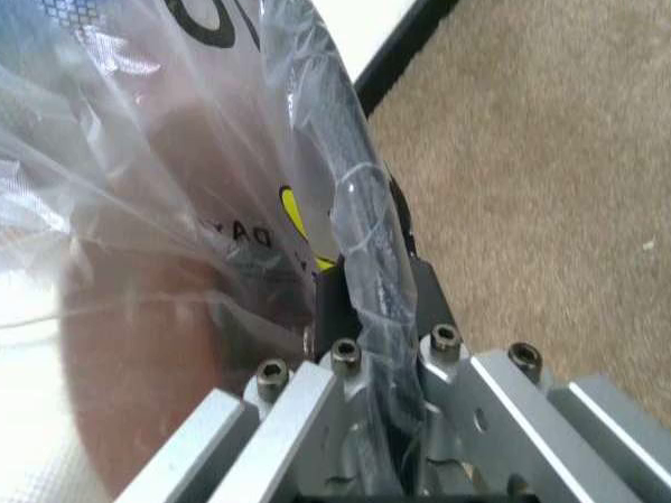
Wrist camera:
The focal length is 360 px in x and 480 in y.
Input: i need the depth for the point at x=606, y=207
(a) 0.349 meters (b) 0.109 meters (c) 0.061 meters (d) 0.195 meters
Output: (a) 0.349 meters
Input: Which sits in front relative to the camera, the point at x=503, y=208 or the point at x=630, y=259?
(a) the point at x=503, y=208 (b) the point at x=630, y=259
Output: (b) the point at x=630, y=259
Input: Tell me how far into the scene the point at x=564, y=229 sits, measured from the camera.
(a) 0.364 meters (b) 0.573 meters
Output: (a) 0.364 meters
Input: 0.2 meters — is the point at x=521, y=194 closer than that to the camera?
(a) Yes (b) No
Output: (b) No
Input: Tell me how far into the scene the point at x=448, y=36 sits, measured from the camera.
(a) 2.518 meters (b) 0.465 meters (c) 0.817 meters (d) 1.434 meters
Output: (b) 0.465 meters
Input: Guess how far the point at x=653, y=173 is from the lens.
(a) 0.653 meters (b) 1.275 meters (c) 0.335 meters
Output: (c) 0.335 meters
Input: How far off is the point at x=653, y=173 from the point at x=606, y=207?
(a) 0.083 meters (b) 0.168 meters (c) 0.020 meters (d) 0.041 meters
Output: (d) 0.041 meters
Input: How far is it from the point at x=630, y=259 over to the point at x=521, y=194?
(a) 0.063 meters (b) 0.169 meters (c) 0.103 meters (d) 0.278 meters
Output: (c) 0.103 meters
